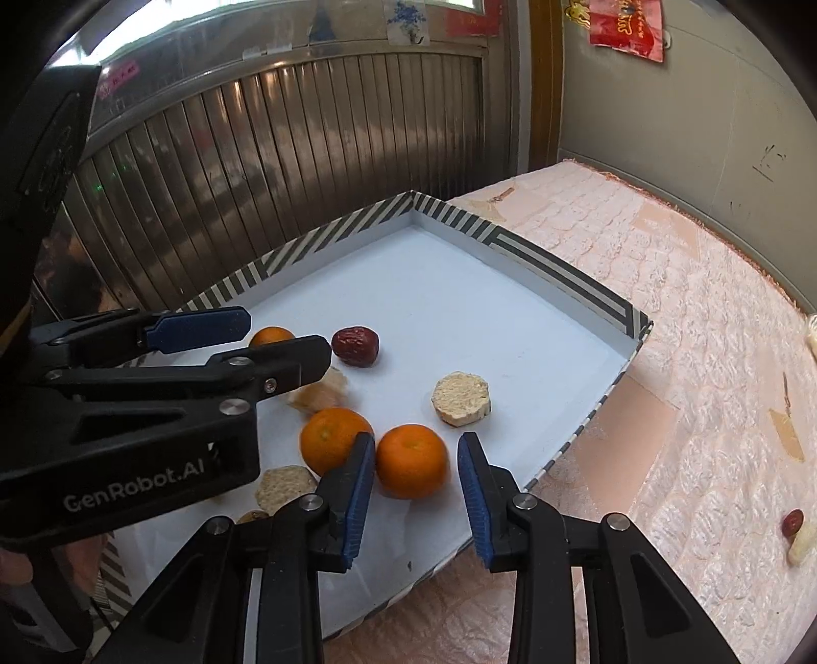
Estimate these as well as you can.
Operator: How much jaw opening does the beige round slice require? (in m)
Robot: 0.027
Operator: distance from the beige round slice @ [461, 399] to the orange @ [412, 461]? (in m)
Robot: 0.044
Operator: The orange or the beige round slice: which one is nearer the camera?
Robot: orange
